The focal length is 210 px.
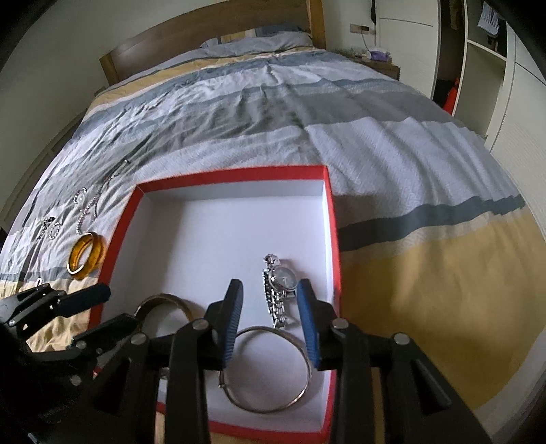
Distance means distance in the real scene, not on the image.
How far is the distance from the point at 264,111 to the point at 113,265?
1.080 ft

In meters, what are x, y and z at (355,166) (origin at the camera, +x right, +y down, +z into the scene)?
(0.095, -0.070, 0.213)

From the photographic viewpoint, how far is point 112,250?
16.6 cm

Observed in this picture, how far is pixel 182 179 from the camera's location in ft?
0.64

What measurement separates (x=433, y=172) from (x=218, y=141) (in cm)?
29.3

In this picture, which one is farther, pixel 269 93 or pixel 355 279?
pixel 269 93

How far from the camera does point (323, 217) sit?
18.5 cm

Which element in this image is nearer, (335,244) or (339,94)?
(335,244)

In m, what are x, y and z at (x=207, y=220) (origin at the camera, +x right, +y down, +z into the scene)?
(-0.062, -0.009, 0.204)

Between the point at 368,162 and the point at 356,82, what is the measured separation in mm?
363

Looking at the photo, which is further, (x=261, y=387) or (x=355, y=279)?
(x=355, y=279)

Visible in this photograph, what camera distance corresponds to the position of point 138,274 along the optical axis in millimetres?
183

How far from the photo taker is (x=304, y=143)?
25.0cm

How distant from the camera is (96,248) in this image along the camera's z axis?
0.21 meters

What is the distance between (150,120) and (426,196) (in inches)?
24.89

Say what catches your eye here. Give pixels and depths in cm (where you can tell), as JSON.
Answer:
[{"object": "red-rimmed white box", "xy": [328, 219]}, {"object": "watch", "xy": [278, 290], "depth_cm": 15.5}, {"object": "bed", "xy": [392, 154], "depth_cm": 21.2}]

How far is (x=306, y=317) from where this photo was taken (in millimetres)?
89

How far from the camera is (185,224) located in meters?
0.21
